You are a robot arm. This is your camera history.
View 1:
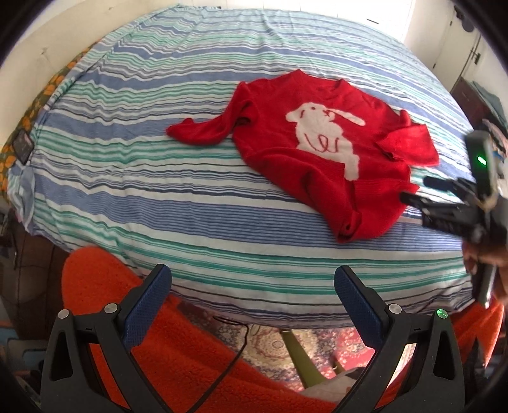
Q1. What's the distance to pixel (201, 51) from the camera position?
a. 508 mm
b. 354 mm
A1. a. 508 mm

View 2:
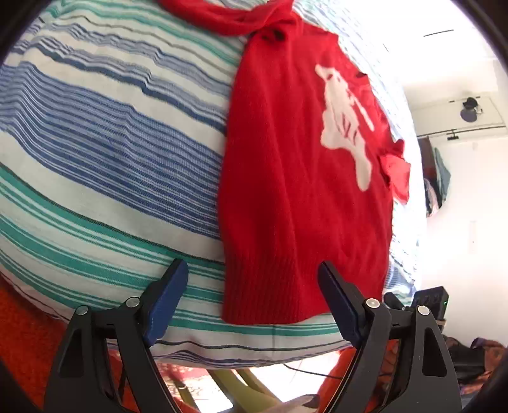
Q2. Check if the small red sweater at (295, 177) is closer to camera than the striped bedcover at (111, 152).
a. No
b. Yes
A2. a. No

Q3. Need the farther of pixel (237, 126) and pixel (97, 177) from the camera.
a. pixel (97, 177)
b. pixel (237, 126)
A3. b. pixel (237, 126)

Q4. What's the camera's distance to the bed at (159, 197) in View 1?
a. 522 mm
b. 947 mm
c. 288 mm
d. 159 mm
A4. c. 288 mm

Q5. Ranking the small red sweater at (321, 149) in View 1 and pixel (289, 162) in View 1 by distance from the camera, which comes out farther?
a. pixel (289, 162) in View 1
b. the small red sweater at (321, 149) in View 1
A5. b. the small red sweater at (321, 149) in View 1

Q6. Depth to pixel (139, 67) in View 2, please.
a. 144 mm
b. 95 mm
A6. b. 95 mm

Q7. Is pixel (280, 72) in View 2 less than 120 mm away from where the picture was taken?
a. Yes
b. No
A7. b. No

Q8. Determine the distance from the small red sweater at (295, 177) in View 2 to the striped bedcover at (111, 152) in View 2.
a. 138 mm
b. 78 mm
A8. a. 138 mm

